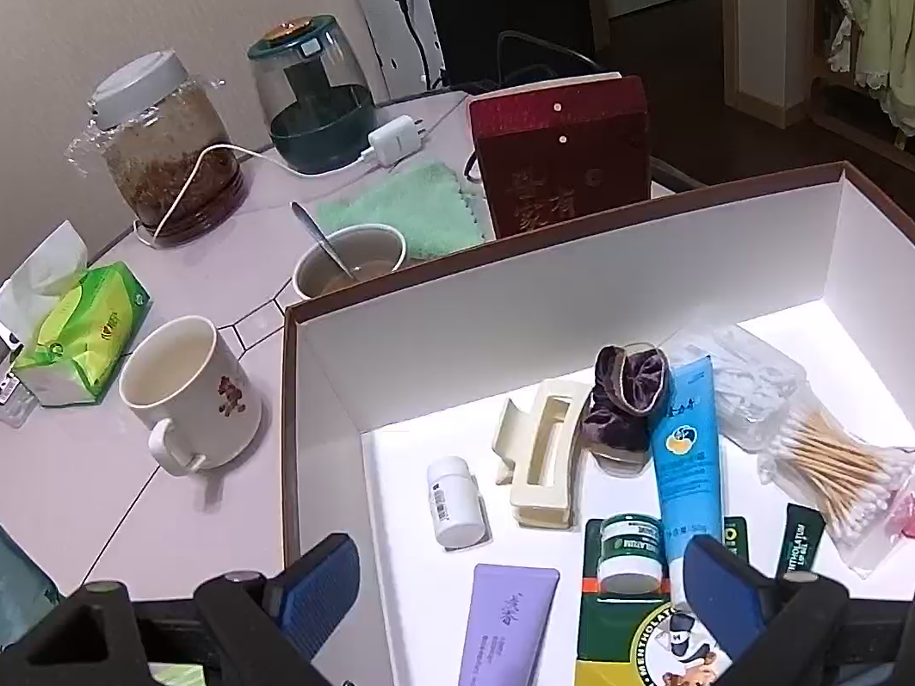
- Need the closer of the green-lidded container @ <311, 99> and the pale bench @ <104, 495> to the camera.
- The pale bench
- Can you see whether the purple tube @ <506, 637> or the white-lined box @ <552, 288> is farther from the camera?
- The white-lined box
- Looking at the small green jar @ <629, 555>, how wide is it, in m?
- 0.031 metres
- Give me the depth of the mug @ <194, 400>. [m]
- 0.372 metres
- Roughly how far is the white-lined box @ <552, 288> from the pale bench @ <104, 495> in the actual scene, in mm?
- 384 millimetres
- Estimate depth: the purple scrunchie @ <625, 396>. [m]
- 0.338 metres
